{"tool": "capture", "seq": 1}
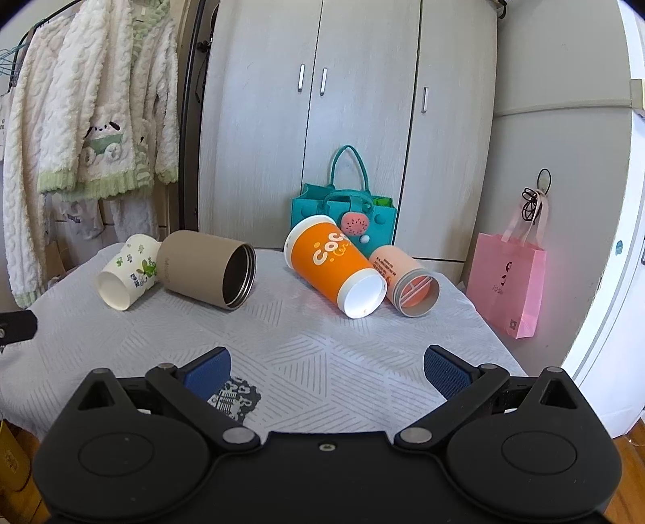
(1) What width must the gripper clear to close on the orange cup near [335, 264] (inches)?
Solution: 2.7 inches.
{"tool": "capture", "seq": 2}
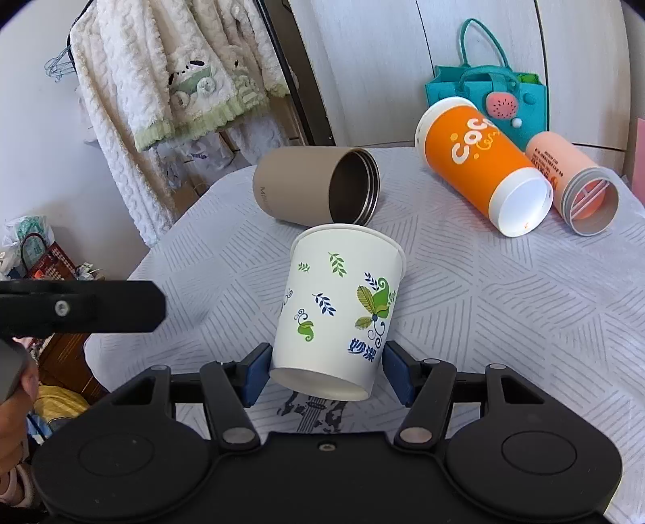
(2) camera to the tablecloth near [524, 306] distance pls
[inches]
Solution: 6.4 inches.
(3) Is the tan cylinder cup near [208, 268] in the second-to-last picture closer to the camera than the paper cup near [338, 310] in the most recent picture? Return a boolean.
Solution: False
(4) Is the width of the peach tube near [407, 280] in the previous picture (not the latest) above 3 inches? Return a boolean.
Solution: False
